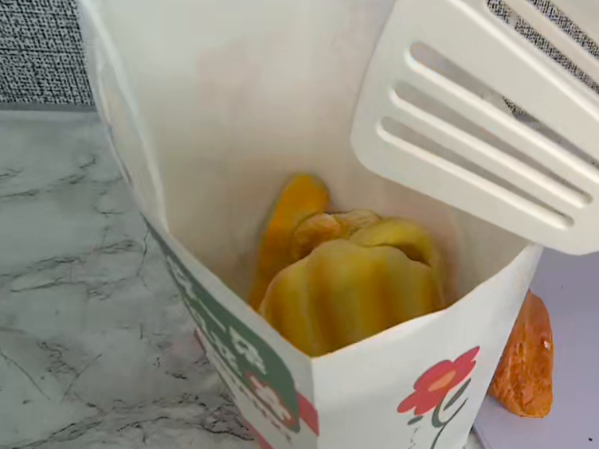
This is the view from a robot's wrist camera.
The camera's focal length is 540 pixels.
Measured from the camera, the paper bag @ 361,445 is 214 millimeters away.
Seen from the camera, point 110,428 lies at a depth of 426 millimeters.
The direct distance between point 110,428 and the paper bag @ 361,445 works out to 262 millimeters.
The estimated distance from point 572,197 to point 488,183 is 24 millimeters.
Depth-wise, of point 488,183 and point 267,399, the nearer is point 488,183.
Point 506,178 appears at a camera distance of 139 millimeters.
Relative to the camera, point 572,197 sits at a depth of 137 millimeters.
Relative to the camera, point 252,91 sits at a depth of 349 millimeters.
